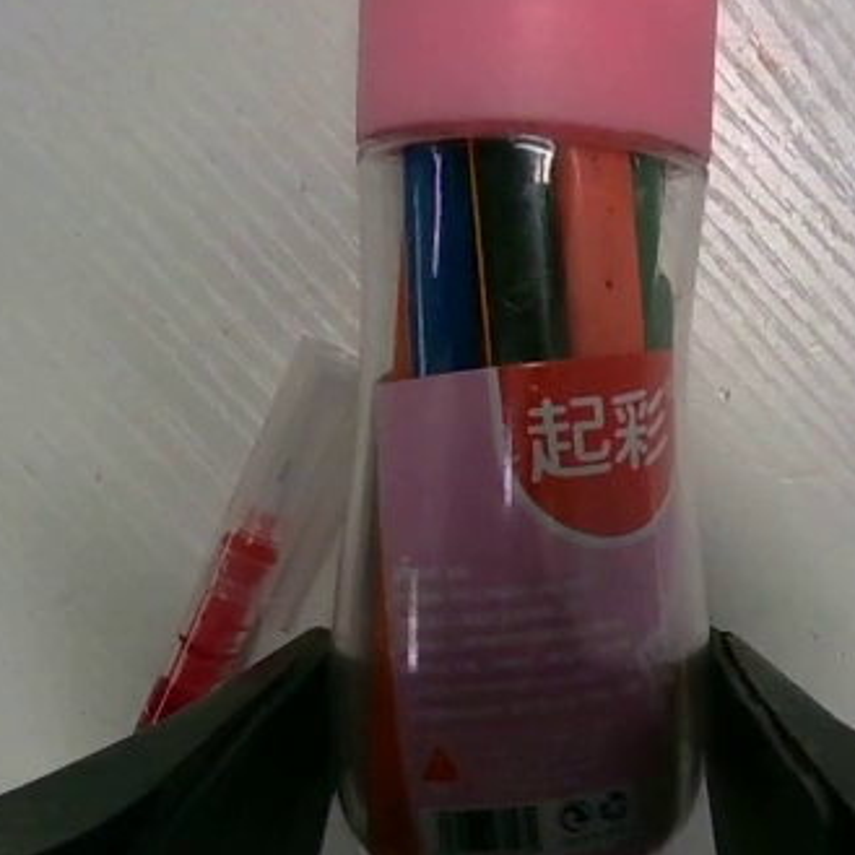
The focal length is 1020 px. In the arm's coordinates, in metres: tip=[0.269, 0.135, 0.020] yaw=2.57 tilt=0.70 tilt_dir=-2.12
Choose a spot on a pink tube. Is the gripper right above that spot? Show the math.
Pink tube: pixel (554, 19)
Spot straight below the gripper: (521, 656)
Gap right in the picture ≈ 0.005 m
Gap up in the picture ≈ 0.079 m
Picture right, in the arm's axes = (cos(yaw), sin(yaw)) = (cos(2.57), sin(2.57)) = (-0.841, 0.541)
Picture up, in the arm's axes = (-sin(yaw), cos(yaw)) = (-0.541, -0.841)
Move = gap right × picture right + gap up × picture up = 0.005 × (-0.841, 0.541) + 0.079 × (-0.541, -0.841) = (-0.047, -0.064) m
Goal = tip + move = (0.269, 0.135) + (-0.047, -0.064) = (0.222, 0.071) m
Length of the move = √((-0.047)² + (-0.064)²) = 0.079 m
Lined up (within 0.02 m)? 0.079 ≥ 0.02, so no
